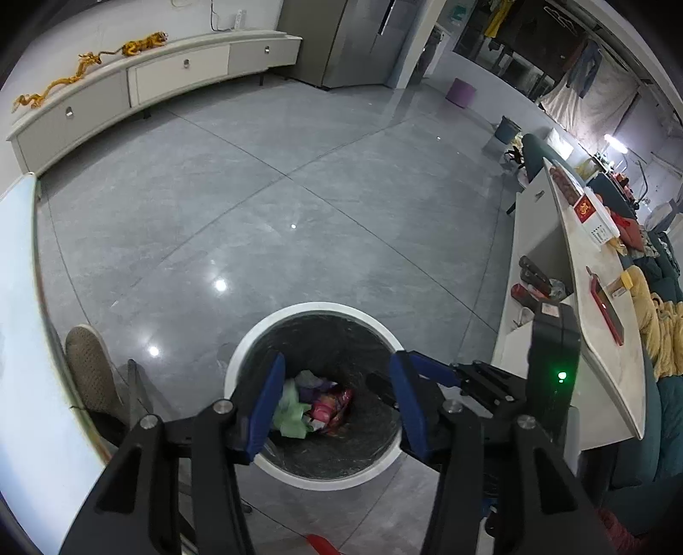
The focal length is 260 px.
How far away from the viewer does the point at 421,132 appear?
143.1 cm

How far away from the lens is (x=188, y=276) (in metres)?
0.582

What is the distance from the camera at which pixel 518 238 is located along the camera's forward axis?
85.1 centimetres

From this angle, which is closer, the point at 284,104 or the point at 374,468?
the point at 374,468

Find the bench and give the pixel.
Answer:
(17, 299)

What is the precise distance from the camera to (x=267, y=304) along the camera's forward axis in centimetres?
60.6

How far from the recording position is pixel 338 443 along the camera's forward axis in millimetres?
376

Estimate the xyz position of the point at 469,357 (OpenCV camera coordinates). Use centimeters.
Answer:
(38.4, 20.3, 67.9)

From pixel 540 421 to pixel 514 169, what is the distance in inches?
98.88

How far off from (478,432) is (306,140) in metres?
1.189

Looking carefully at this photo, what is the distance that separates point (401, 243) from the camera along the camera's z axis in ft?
2.705

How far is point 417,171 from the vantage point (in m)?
1.116

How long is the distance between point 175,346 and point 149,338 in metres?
0.075

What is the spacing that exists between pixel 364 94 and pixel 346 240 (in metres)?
1.588

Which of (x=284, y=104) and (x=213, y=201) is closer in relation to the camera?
(x=213, y=201)

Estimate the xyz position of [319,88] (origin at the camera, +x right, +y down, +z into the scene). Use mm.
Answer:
(-127, -1396, 1453)

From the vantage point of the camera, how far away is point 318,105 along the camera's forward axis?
1266 mm

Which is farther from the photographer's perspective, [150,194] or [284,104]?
[284,104]
